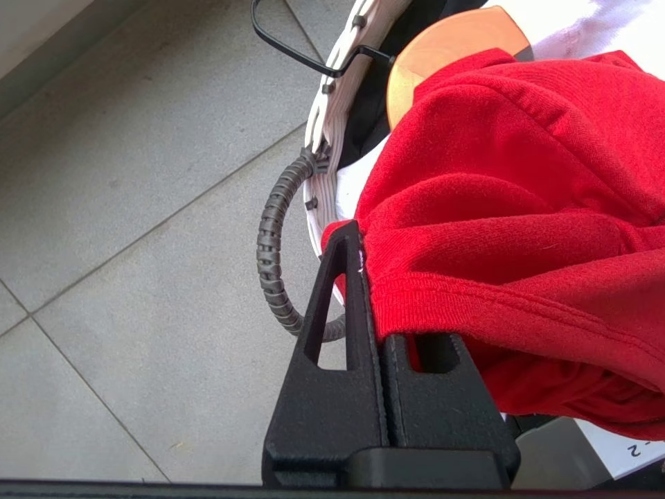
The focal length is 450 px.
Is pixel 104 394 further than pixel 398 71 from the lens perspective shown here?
Yes

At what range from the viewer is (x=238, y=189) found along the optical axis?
25.04 inches

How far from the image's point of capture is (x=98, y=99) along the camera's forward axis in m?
0.603

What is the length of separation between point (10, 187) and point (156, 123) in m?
0.239

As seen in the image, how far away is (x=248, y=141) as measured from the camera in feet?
2.027

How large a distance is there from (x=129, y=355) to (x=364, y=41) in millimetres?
618

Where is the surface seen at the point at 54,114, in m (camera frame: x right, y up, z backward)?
(-0.379, 0.183, -0.607)

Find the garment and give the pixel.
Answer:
[541, 229]

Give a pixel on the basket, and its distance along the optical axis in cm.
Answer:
[320,138], 29.0 cm

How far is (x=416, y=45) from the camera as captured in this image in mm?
276

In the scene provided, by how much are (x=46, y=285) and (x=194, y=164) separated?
30.4 cm

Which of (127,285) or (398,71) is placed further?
(127,285)

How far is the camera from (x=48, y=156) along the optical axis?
0.626 metres

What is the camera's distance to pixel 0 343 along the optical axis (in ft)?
2.318

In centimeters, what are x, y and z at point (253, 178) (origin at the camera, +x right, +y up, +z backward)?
(-11.2, 10.0, -63.2)

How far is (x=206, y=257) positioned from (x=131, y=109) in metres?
0.225

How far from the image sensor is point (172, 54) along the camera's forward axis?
23.08 inches

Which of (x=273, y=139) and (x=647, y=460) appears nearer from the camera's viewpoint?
(x=647, y=460)

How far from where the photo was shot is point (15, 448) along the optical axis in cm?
75.6
